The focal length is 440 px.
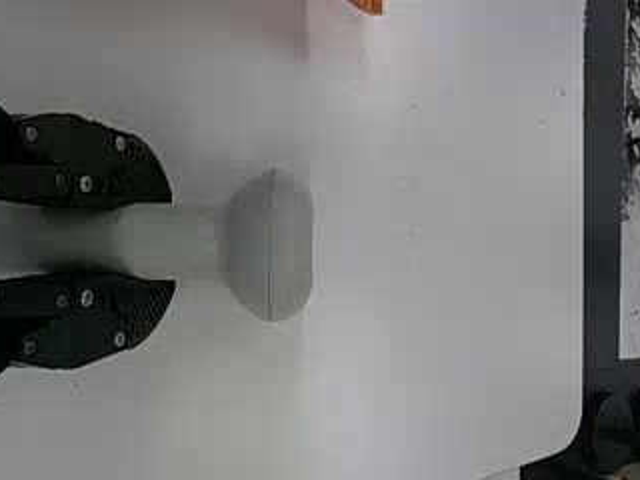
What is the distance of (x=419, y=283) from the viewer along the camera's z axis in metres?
0.306

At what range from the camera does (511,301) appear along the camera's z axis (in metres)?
0.356

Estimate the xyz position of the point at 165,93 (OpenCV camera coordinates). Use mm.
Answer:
(-80, -76, 220)

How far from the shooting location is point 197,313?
8.92 inches

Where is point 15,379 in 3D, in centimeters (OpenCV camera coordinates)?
(-13.4, 6.1, 18.6)

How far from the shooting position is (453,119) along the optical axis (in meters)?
0.326

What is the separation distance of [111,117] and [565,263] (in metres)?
0.381

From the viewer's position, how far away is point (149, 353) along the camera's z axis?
0.215 meters

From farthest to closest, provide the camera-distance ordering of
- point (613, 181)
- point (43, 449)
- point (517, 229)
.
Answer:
point (613, 181) → point (517, 229) → point (43, 449)

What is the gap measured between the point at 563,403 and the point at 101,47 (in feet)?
1.445

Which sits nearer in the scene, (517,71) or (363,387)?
(363,387)

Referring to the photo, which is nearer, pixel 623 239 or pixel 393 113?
pixel 393 113

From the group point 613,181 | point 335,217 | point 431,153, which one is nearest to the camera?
point 335,217

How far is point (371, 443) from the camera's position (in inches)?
11.15

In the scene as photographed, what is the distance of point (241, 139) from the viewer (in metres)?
0.241

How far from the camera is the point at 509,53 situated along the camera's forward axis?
36.1 cm

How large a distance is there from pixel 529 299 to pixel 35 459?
355mm

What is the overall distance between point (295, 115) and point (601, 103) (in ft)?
6.938

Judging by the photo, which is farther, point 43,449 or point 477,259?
point 477,259

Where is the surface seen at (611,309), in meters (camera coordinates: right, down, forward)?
(1.260, 0.300, 1.905)

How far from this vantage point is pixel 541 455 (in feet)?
1.227

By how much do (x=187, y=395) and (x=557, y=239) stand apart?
0.336 meters

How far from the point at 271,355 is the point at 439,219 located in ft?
0.510
